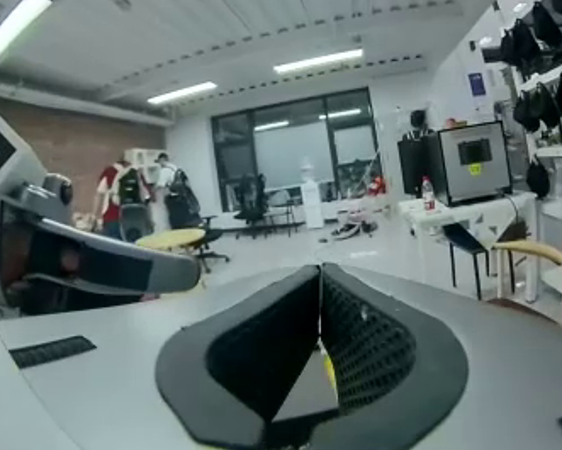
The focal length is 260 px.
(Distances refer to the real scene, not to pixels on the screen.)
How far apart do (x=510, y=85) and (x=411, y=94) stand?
2082mm

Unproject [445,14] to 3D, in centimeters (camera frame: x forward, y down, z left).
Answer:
(195.9, -239.4, -195.9)

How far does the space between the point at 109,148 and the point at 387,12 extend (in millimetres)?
4937

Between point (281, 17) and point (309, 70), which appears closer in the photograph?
point (281, 17)

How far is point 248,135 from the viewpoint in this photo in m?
4.573

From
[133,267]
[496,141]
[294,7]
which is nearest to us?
[133,267]

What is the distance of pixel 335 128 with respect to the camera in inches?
168.95

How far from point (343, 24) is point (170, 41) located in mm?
2167

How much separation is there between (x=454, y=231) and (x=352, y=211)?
2.663m

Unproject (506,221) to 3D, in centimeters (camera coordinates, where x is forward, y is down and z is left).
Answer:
(117.6, 6.9, -126.9)

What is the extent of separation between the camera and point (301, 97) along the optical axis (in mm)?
4244

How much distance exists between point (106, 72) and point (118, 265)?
4330 millimetres

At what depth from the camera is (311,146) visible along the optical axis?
444.2 cm

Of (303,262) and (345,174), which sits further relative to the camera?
(345,174)

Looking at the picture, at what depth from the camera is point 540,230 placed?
1.169 metres

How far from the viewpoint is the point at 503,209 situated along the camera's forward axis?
1171 millimetres

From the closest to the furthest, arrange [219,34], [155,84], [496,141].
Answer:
[496,141]
[219,34]
[155,84]

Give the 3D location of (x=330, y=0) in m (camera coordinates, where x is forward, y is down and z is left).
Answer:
(1.959, -2.299, -0.464)

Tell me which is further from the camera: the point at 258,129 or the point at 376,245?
the point at 258,129

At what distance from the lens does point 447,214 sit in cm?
128.1

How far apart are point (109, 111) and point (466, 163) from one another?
4.871 meters

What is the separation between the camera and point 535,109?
90.7cm

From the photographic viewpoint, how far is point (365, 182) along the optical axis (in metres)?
4.394
